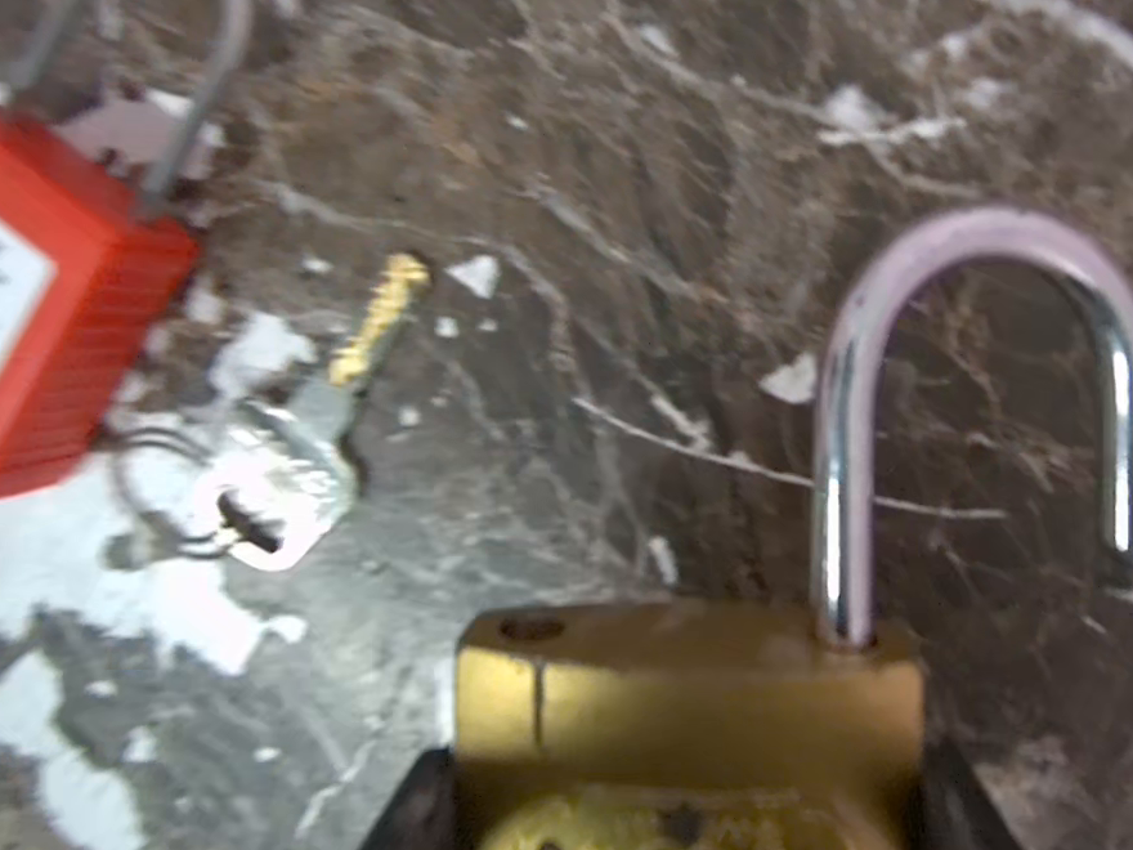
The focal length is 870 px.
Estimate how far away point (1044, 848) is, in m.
0.13
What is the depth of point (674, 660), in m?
0.09
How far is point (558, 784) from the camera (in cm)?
8.4
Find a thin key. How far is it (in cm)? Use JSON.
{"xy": [273, 495], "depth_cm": 14.2}
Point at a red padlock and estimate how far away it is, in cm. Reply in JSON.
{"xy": [7, 269], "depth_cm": 12.5}
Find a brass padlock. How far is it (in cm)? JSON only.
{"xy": [685, 746], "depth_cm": 8.4}
